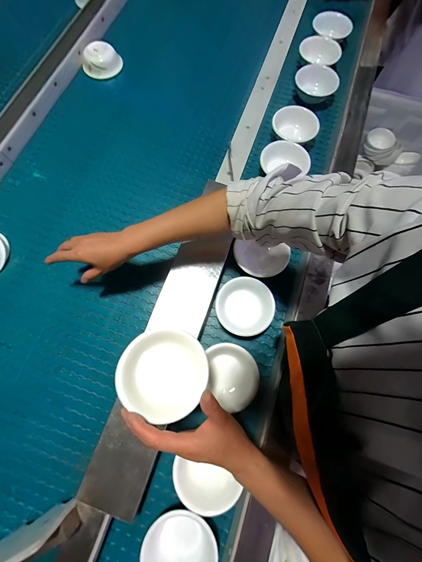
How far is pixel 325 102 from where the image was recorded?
0.601 m

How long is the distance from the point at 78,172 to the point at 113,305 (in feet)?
1.179

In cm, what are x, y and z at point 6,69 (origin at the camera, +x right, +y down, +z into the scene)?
(-60.3, -62.3, 67.0)

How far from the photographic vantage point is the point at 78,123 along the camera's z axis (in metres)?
0.604

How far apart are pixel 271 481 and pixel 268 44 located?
1044 millimetres

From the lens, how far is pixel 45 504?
0.387 meters

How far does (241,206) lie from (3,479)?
24.04 inches

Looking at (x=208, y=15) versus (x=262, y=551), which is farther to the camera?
(x=208, y=15)

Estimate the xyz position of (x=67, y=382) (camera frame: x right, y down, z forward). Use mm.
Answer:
(-277, 197, 439)

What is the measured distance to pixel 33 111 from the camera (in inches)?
22.46

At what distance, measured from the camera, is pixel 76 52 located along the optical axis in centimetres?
63.0

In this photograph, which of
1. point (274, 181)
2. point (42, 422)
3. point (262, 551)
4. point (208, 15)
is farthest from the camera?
point (208, 15)

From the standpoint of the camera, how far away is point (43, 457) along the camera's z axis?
1.330 ft

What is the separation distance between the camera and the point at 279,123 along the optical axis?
58.8 cm

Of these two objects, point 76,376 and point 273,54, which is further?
point 273,54

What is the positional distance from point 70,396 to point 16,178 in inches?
20.92

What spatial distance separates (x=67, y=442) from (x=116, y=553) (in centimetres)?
19.1

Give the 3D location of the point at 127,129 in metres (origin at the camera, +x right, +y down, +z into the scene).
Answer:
(-0.221, -0.402, 0.603)

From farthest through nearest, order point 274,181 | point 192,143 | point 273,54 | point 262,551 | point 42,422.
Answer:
point 273,54, point 192,143, point 42,422, point 262,551, point 274,181

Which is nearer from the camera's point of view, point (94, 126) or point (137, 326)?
point (137, 326)

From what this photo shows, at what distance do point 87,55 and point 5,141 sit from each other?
0.330 m

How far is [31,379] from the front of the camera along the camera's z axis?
0.437 metres

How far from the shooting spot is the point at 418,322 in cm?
17.5
